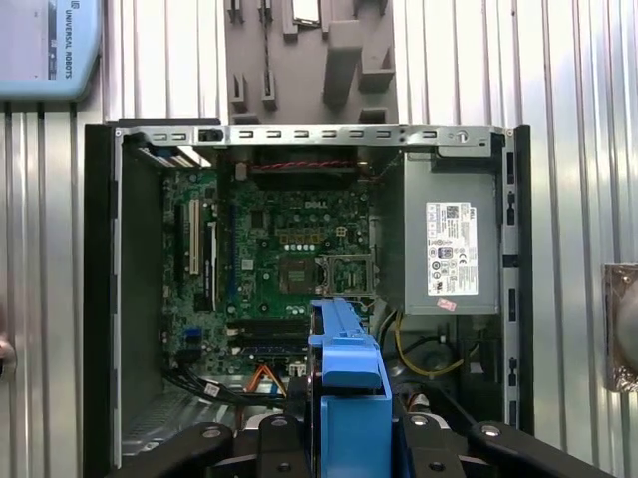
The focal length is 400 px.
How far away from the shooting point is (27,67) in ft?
1.492

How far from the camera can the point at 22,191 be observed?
1.585ft

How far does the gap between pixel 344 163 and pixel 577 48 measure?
0.403m

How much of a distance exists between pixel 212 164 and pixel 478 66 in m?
0.354

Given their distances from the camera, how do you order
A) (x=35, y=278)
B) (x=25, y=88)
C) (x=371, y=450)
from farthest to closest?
(x=35, y=278)
(x=25, y=88)
(x=371, y=450)

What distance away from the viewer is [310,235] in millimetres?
468

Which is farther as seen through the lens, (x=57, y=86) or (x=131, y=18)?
(x=131, y=18)

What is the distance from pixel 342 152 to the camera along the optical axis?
328mm

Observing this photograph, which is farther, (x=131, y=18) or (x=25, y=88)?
(x=131, y=18)

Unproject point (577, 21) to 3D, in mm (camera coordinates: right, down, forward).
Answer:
(336, -286, 504)

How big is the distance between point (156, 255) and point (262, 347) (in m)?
0.158

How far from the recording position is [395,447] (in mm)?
118

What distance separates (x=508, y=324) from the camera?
1.050ft

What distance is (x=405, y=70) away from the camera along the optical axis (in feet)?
1.632

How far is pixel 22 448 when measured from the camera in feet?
1.563

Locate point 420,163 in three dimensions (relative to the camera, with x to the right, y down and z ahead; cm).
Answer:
(8.7, -6.7, 33.2)

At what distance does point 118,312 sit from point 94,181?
10.5 centimetres
